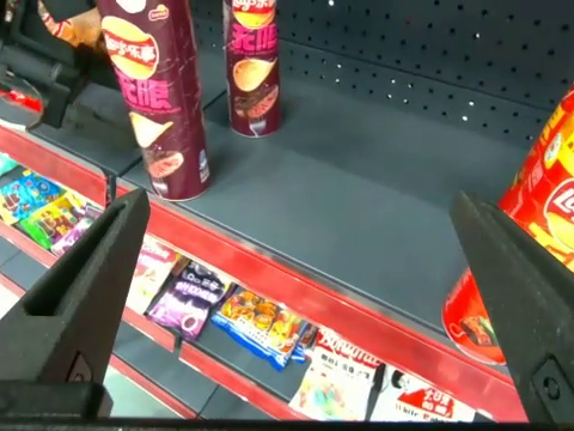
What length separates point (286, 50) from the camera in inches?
21.99

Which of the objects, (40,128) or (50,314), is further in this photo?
(40,128)

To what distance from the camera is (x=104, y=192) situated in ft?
1.429

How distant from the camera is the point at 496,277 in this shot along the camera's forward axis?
103 mm

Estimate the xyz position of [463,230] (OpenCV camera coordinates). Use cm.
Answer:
(5.3, 0.5, 12.3)

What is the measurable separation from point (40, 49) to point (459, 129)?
0.487 metres

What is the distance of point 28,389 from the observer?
6.1 centimetres

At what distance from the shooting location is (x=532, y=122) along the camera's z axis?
1.528 ft

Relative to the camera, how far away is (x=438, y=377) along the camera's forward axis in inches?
12.64

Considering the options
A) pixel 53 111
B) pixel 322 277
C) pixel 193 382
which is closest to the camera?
pixel 322 277

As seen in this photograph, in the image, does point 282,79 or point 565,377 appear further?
point 282,79

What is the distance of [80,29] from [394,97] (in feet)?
1.357

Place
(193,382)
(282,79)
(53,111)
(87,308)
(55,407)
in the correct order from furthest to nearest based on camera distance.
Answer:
(193,382) > (282,79) > (53,111) > (87,308) > (55,407)

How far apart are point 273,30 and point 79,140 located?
26.9 cm

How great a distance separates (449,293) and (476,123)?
0.255 meters

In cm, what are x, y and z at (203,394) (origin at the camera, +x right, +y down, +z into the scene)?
(-22.4, 47.6, 103.3)

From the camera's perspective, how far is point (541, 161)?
8.26 inches

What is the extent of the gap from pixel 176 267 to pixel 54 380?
2.500ft

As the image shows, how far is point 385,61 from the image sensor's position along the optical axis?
0.503 metres

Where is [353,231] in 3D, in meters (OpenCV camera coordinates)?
(0.061, 0.016, 0.381)

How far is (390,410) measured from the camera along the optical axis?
63.6 centimetres

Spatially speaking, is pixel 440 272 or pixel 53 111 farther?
pixel 53 111

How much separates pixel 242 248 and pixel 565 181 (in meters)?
0.249
